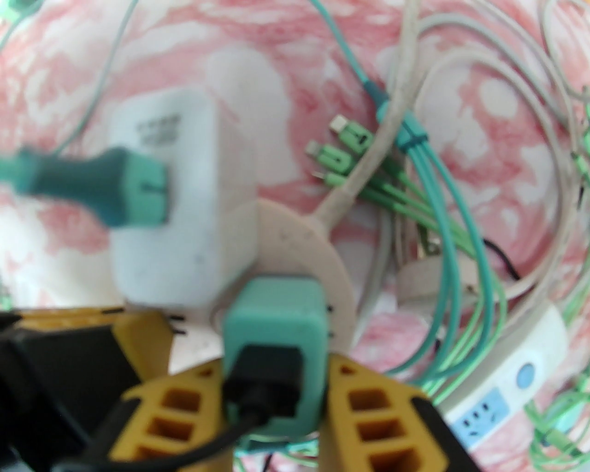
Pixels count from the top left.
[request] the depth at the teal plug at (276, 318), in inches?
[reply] 2.6 inches
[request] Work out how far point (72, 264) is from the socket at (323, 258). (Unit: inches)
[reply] 6.1 inches
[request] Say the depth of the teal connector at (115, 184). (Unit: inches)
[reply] 1.9 inches
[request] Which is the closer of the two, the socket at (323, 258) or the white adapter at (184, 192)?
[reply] The white adapter
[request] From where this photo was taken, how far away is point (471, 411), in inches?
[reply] 4.1 inches
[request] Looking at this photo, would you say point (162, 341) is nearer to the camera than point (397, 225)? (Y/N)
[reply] Y
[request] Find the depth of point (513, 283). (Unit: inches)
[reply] 4.9 inches
